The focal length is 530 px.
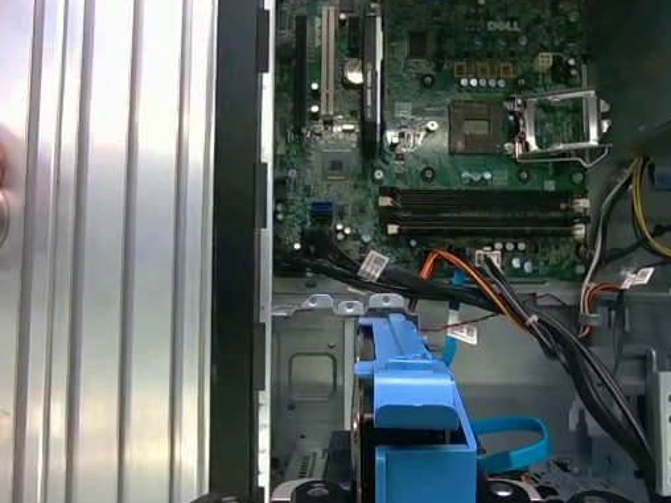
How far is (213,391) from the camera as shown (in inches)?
9.49

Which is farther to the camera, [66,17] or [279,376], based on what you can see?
[66,17]

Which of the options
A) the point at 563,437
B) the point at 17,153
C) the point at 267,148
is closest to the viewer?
the point at 267,148

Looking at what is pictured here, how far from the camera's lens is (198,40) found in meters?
0.44

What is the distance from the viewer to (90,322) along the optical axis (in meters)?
0.42

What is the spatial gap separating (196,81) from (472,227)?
9.90 inches

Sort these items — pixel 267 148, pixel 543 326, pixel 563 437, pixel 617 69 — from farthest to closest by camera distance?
pixel 563 437
pixel 617 69
pixel 543 326
pixel 267 148

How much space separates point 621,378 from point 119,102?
45.9 centimetres

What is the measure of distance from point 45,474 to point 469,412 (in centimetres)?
33.3

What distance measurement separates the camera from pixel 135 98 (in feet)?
1.42

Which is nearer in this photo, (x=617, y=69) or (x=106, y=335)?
(x=617, y=69)

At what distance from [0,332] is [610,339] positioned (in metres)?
0.46

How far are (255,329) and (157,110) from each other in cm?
26.4

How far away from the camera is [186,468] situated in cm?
41.2

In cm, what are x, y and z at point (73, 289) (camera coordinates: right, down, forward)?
(-20.6, 3.0, 42.4)

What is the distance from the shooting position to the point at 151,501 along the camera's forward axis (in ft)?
1.35

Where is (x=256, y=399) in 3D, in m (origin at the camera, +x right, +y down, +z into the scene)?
(-0.036, 0.069, 0.245)

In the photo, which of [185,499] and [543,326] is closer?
[543,326]

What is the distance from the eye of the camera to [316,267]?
351 mm

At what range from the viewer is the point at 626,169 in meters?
0.41

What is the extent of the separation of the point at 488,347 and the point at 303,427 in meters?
0.16

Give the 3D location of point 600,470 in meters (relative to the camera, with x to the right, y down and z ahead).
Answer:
(0.199, 0.165, 0.378)

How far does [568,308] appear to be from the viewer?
400 millimetres
